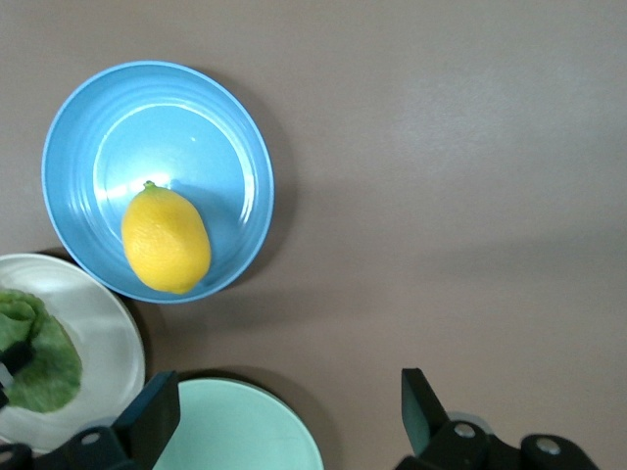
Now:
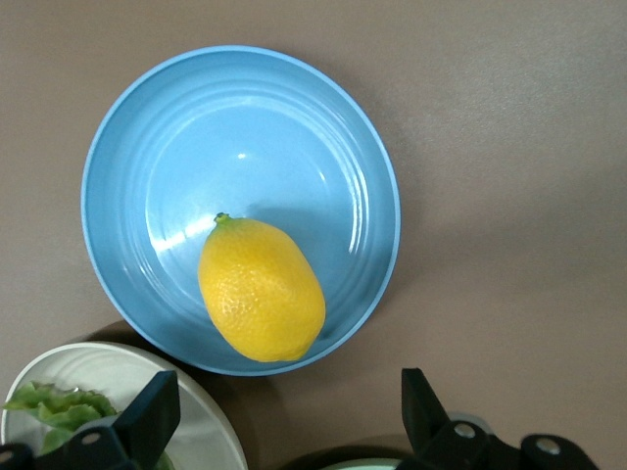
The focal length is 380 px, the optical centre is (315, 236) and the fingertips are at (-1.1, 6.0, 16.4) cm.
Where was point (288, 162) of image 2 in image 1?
[207, 155]
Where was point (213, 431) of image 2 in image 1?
[123, 327]
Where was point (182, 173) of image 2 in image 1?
[128, 144]
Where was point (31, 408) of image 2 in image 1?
out of view
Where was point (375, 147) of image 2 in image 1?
[264, 159]
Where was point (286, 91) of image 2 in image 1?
[215, 104]
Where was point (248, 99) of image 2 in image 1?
[186, 103]
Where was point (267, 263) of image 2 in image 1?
[170, 222]
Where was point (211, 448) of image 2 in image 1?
[119, 342]
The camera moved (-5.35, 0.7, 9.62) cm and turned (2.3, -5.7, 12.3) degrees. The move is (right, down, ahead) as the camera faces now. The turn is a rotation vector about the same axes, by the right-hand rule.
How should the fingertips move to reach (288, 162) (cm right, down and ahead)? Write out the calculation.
Match in image 1: (207, 155)
Lens distortion: small
Corrected for the turn = (207, 155) rotated by (-2.3, 5.7, -12.3) degrees = (235, 193)
Parallax in x = 235 − 288 = -53 px
Pixels from centre = 235 − 315 = -80 px
Depth = (focal length × move right − pixels from centre × move ahead) / parallax = (380 × (-5.35) − (-80) × 9.62) / (-53) = (-2033 − (-769.6)) / (-53) = -1263.4 / (-53) = 23.8 cm
Right of the camera = (x − centre x) × depth / focal length = (288 − 315) × 23.8 / 380 = -1.7 cm
Down from the camera = (y − centre y) × depth / focal length = (162 − 236) × 23.8 / 380 = -4.6 cm
From the fingertips = (right, down, depth) − fingertips = (-1.7, -4.6, 23.8) − (-1.1, 6.0, 16.4) = (-0.6, -10.6, 7.4) cm
If I closed now, would that point be between the fingertips? no
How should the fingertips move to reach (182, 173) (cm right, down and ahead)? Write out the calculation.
Match in image 1: (128, 144)
Lens distortion: small
Corrected for the turn = (128, 144) rotated by (-2.3, 5.7, -12.3) degrees = (161, 199)
Parallax in y = 199 − 173 = 26 px
Pixels from centre = 199 − 236 = -37 px
Depth = (focal length × move down − pixels from centre × move ahead) / parallax = (380 × 0.7 − (-37) × 9.62) / 26 = (266 − (-355.94)) / 26 = 621.94 / 26 = 23.9 cm
Right of the camera = (x − centre x) × depth / focal length = (182 − 315) × 23.9 / 380 = -8.4 cm
Down from the camera = (y − centre y) × depth / focal length = (173 − 236) × 23.9 / 380 = -4.0 cm
From the fingertips = (right, down, depth) − fingertips = (-8.4, -4.0, 23.9) − (-1.1, 6.0, 16.4) = (-7.3, -10.0, 7.5) cm
If I closed now, would that point be between the fingertips? no
